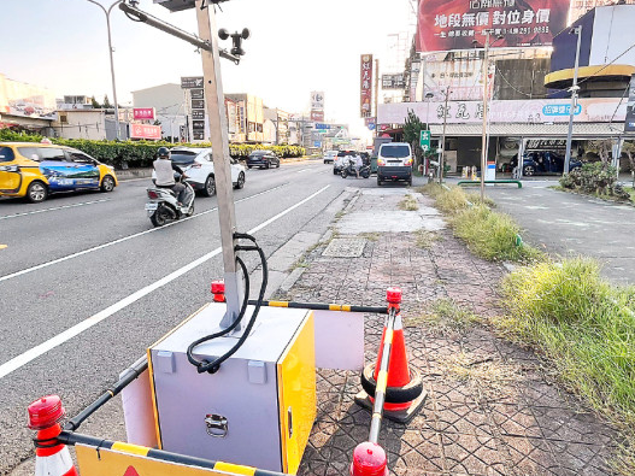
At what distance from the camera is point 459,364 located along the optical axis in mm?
3172

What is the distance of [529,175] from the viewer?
26627 millimetres

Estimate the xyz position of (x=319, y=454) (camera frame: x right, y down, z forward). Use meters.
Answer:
(0.02, 1.22, 2.30)

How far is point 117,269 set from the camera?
5696mm

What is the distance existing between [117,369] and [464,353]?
108 inches

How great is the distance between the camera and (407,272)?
5.49 meters

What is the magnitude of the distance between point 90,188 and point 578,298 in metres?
14.6

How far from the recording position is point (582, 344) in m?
3.13

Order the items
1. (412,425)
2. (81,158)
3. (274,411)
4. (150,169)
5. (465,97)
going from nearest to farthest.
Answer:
(274,411) < (412,425) < (81,158) < (150,169) < (465,97)

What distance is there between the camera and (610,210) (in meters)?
10.7

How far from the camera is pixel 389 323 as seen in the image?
2601 millimetres

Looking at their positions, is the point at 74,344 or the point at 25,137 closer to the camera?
the point at 74,344

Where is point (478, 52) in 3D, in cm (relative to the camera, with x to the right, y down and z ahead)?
(1459, -1672, 3547)

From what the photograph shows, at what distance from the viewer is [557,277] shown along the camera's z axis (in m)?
3.88

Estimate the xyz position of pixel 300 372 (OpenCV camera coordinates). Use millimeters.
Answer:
(-87, 730, 2213)

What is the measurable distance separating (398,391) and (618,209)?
37.9ft

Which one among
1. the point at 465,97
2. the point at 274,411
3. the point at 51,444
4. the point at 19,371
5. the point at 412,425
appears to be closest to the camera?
the point at 51,444

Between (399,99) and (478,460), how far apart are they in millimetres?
56215

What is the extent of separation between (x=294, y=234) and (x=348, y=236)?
112 centimetres

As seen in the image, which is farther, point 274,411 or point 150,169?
point 150,169

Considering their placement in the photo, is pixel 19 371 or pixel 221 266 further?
pixel 221 266

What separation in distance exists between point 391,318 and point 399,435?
0.69 m

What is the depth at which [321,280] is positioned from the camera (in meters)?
5.22
